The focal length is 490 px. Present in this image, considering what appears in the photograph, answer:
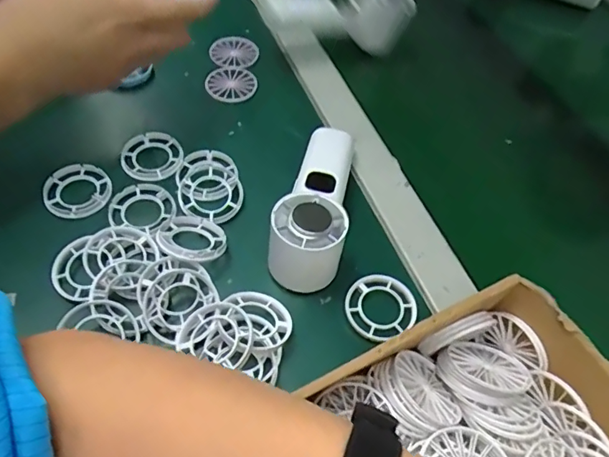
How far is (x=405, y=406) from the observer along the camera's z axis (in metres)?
0.29

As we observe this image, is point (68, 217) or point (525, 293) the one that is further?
point (68, 217)

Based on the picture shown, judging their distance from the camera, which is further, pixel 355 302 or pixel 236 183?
pixel 236 183

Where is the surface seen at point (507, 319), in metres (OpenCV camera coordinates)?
(0.131, 0.059, 0.320)

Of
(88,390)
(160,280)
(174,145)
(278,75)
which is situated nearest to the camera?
(88,390)

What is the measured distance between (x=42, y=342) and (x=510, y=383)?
0.25m

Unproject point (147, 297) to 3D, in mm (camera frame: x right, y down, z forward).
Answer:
(-110, 49, 346)

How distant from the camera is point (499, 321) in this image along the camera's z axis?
323mm

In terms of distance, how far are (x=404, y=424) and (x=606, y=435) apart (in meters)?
0.11

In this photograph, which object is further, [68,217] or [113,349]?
[68,217]

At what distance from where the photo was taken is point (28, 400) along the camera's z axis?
0.17 meters

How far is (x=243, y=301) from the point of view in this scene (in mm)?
352

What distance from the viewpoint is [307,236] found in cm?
34.1

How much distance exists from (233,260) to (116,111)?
20.0cm

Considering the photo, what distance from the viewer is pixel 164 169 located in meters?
0.43

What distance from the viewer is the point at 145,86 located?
495 millimetres

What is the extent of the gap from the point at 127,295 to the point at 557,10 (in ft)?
2.22

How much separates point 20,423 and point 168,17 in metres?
0.35

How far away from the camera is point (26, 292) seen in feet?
1.34

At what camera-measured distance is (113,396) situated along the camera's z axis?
0.666ft

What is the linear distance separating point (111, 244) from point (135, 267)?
0.03 m

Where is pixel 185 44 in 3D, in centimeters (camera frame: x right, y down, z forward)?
(-11.3, -17.5, 47.0)

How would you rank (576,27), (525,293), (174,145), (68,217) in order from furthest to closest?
(576,27) > (174,145) > (68,217) > (525,293)
